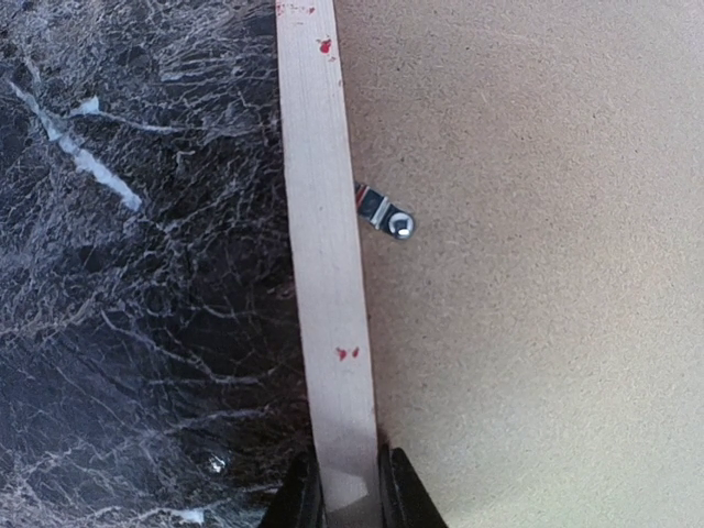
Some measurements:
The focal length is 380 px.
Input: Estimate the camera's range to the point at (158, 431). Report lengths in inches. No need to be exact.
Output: Roughly 4 inches
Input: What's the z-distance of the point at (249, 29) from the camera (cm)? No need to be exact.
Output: Roughly 10 centimeters
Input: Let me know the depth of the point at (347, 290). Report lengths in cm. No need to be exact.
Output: Roughly 9 centimeters
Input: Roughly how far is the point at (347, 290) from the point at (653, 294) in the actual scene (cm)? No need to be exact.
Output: Roughly 11 centimeters
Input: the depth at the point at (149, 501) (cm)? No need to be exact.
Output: Roughly 10 centimeters
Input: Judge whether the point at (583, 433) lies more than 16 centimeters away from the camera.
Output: No
